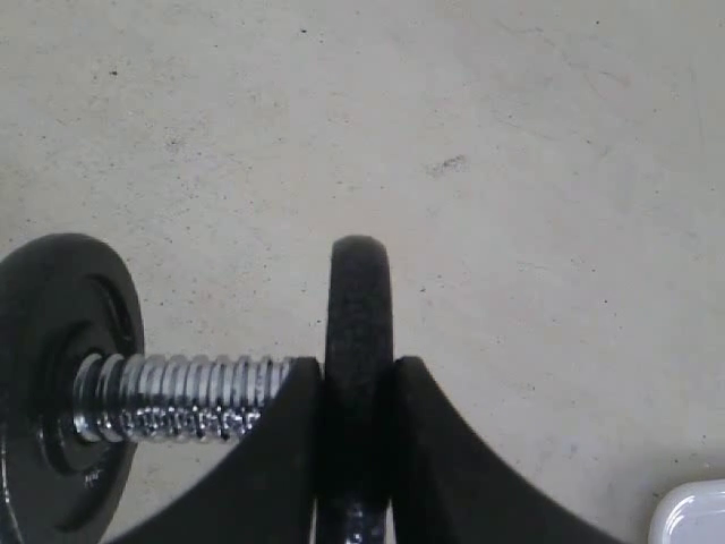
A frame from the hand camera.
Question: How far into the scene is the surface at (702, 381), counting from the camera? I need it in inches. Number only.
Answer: 12.4

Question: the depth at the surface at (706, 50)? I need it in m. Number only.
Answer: 0.370

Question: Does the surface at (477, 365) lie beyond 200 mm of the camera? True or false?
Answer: True

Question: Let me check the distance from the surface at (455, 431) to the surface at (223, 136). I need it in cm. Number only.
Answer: 22.9

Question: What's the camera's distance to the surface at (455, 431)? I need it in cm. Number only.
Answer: 8.2

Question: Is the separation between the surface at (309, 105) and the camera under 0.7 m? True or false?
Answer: True

